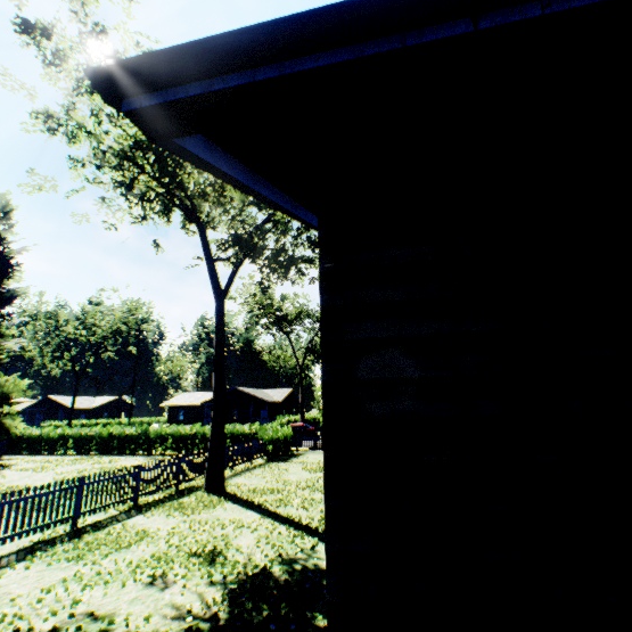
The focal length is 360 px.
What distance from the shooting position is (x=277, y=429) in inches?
1002

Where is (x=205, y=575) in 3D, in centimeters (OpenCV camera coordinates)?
(-221, 521, 744)

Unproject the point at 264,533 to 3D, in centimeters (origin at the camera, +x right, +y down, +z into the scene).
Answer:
(-136, 580, 983)

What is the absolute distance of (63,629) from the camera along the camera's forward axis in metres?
5.76

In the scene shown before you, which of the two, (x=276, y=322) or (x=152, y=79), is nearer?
(x=152, y=79)

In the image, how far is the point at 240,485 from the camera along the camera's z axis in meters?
16.2

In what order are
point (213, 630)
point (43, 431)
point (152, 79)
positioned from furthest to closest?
point (43, 431) > point (213, 630) > point (152, 79)

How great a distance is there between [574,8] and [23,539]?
560 inches

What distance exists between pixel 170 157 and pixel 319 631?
19059 mm

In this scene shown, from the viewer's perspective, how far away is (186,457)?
53.7 ft

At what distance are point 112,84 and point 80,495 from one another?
1306cm

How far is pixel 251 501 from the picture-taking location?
1315cm

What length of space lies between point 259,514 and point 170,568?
13.9 ft

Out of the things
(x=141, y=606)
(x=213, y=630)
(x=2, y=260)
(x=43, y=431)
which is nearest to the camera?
(x=213, y=630)

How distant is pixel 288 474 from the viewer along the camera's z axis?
18.7 metres

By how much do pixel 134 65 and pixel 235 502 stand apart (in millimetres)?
14224

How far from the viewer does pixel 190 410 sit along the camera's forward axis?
205 ft

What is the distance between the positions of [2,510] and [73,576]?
3.30m

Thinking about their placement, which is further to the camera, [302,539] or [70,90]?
[70,90]

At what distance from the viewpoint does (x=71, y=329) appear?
52.9m

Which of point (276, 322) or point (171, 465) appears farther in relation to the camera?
point (276, 322)

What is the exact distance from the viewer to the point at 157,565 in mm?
7890

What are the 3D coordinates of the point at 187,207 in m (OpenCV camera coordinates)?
(-7.12, -5.97, 20.25)
